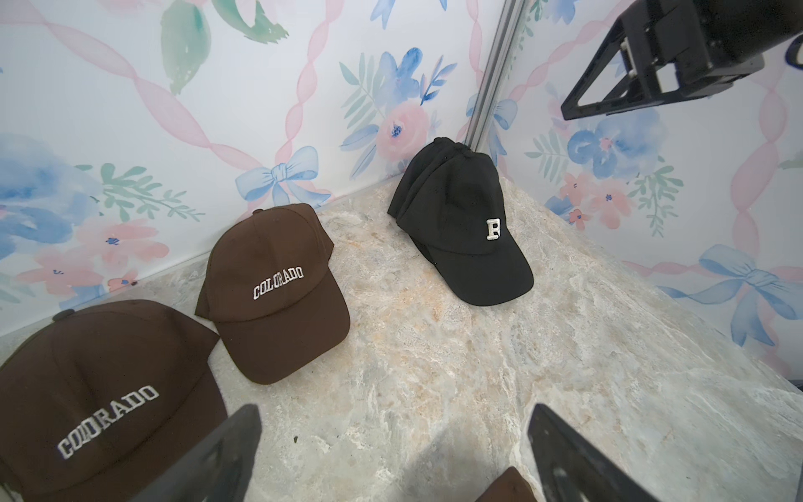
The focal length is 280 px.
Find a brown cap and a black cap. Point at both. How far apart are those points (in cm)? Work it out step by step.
Brown cap: at (272, 300), depth ≈ 36.5 cm
Black cap: at (453, 220), depth ≈ 47.4 cm
Gap across the image ≈ 27.9 cm
Depth gap = 47.4 − 36.5 = 10.9 cm
Total distance = √(gap across the image² + depth gap²) = √(27.9² + 10.9²) = 30.0 cm
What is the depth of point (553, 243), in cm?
55.4
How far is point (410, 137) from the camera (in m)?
0.626
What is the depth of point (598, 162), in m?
0.565
